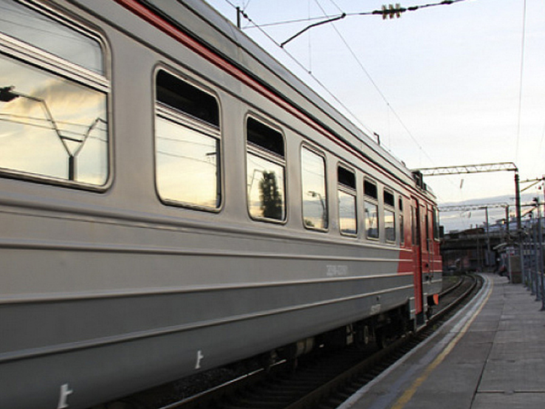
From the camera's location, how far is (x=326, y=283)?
20.8 ft

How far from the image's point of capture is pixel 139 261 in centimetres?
345

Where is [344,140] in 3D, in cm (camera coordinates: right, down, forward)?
(83, -74, 767)

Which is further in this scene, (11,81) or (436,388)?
(436,388)

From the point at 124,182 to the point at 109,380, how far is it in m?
0.99

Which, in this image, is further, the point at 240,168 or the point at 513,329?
the point at 513,329

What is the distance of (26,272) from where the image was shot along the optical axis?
8.99ft

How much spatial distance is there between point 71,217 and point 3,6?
3.10 feet

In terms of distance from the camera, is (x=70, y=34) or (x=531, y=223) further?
(x=531, y=223)

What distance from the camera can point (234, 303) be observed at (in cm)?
448

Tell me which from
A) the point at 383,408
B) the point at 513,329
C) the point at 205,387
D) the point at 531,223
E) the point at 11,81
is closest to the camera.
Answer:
the point at 11,81

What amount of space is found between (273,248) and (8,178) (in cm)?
270

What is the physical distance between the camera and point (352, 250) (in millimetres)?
7368

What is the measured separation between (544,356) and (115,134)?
8.00m

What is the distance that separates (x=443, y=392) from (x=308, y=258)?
2.46 m

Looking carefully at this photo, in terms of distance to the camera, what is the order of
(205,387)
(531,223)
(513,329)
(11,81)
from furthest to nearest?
(531,223) > (513,329) > (205,387) > (11,81)

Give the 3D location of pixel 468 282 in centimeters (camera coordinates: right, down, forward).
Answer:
(1269, 509, 4268)

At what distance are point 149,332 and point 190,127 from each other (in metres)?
1.38

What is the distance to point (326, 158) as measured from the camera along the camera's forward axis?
690 cm

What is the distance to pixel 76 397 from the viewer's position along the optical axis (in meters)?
3.05

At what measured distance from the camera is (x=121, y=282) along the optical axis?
10.8ft

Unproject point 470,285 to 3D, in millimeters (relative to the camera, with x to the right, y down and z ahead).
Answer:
(11359, 4669, 37718)

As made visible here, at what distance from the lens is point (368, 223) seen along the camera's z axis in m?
8.30
